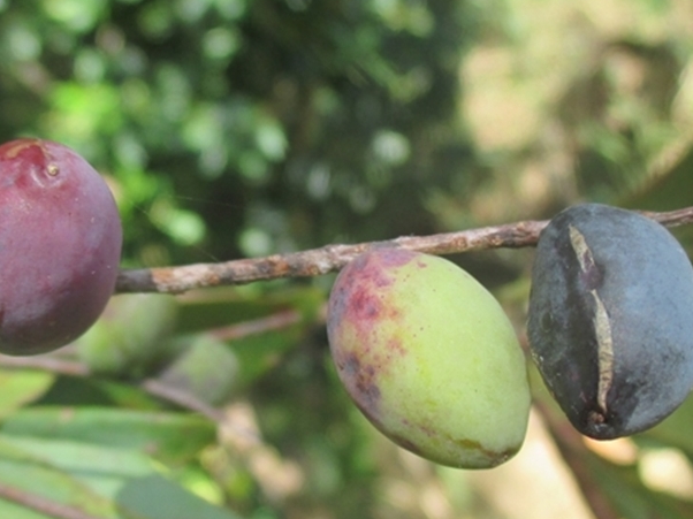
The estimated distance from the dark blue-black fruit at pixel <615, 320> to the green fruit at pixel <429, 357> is 0.6 inches.
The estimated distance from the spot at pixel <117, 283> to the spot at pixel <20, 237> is 0.4 inches.
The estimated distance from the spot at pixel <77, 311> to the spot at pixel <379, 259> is 1.0 inches.
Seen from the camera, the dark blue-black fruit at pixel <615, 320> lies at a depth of 4.0 inches.
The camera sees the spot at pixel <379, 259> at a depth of 4.2 inches.
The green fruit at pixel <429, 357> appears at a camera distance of 4.2 inches.
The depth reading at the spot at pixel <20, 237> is 4.4 inches.
